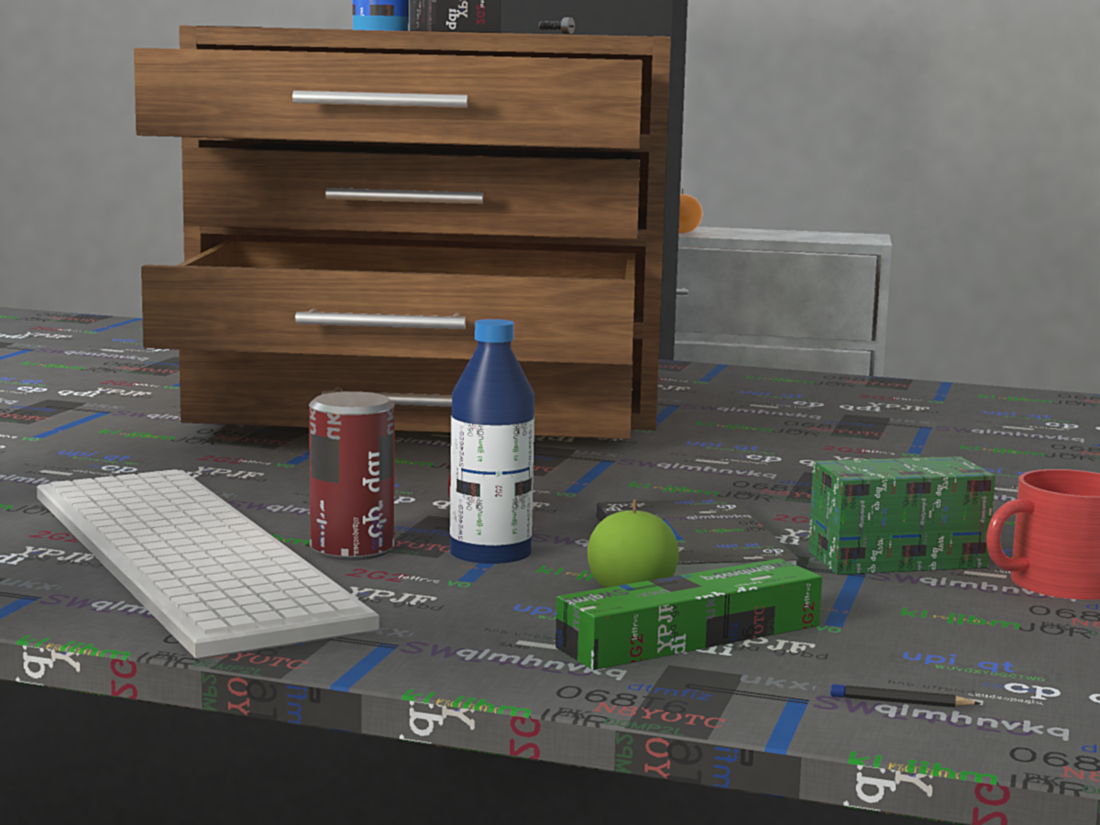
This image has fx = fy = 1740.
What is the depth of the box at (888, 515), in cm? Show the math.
Physical size ≈ 14.0 cm
Endpoints: (810, 518), (992, 512)
Size in the image = √((992 − 810)² + (518 − 512)²) = 182 px
Depth = focal length × physical size / size in the image = 1740 × 14.0 / 182 = 133.8 cm
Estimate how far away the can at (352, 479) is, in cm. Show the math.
Physical size ≈ 13.1 cm
Endpoints: (352, 391), (352, 560)
Size in the image = 560 − 391 = 169 px
Depth = focal length × physical size / size in the image = 1740 × 13.1 / 169 = 134.9 cm
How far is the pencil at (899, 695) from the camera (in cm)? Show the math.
Physical size ≈ 9.2 cm
Endpoints: (830, 690), (980, 703)
Size in the image = √((980 − 830)² + (703 − 690)²) = 151 px
Depth = focal length × physical size / size in the image = 1740 × 9.2 / 151 = 106.0 cm
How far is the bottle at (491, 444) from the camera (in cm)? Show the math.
Physical size ≈ 19.0 cm
Endpoints: (491, 563), (493, 319)
Size in the image = √((493 − 491)² + (563 − 319)²) = 244 px
Depth = focal length × physical size / size in the image = 1740 × 19.0 / 244 = 135.5 cm
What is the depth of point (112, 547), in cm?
132.2
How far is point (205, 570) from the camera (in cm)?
126.2
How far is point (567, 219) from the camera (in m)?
1.680
